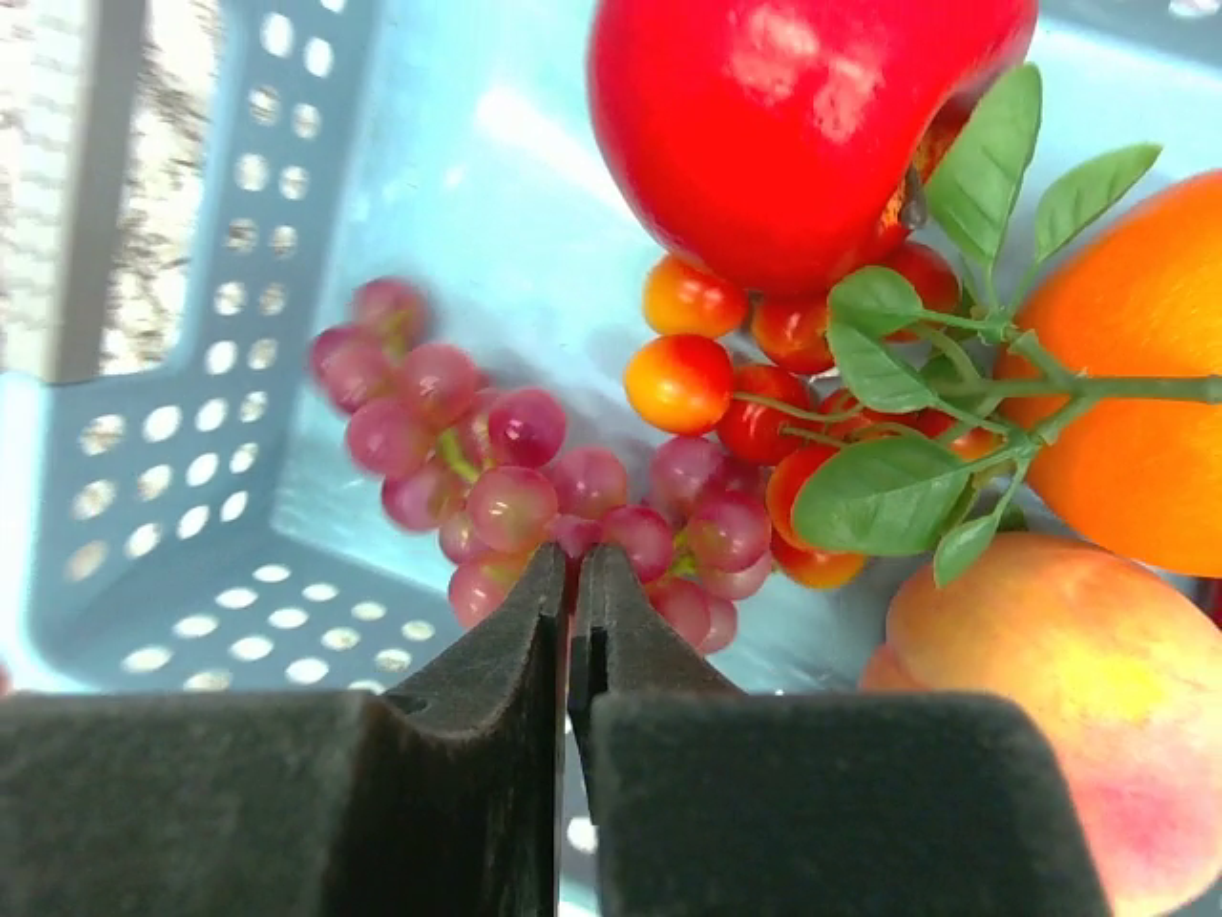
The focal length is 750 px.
The distance from the camera to the basket is 19.8 cm.
Edge to edge, the green leaf at (1093,186) spans 1.0 cm.
As the crow flies, the green leaf at (1093,186) to the peach at (1062,629) is 8.6 cm.
The camera sees the peach at (1062,629) at a depth of 14.6 cm.
